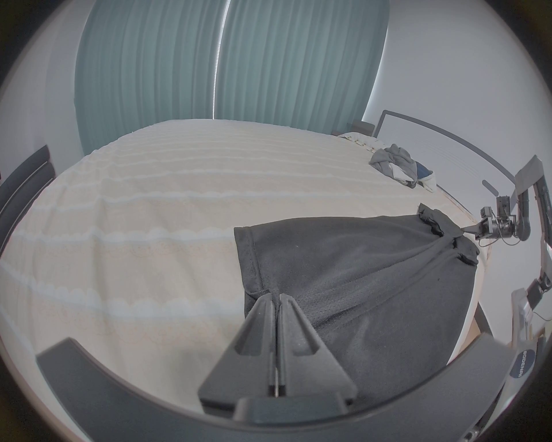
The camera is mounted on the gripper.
nearer the camera? the spot at pixel x=147, y=295 or the spot at pixel x=299, y=127
spot at pixel x=147, y=295
What's the depth to the spot at pixel x=310, y=119 in meters?
1.431
Tell me if the spot at pixel x=234, y=325 is nearer to the camera than 0.14 metres. Answer yes or no.
Yes
Estimate depth: the spot at pixel x=261, y=143. [meters]
0.459
